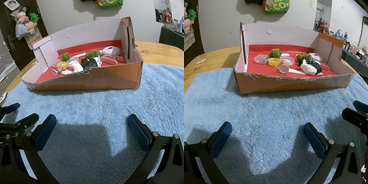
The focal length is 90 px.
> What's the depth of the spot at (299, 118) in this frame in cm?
12.1 cm
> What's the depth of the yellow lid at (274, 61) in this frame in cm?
20.6 cm
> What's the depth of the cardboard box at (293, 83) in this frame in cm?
12.3 cm
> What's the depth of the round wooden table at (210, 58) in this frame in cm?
27.3 cm
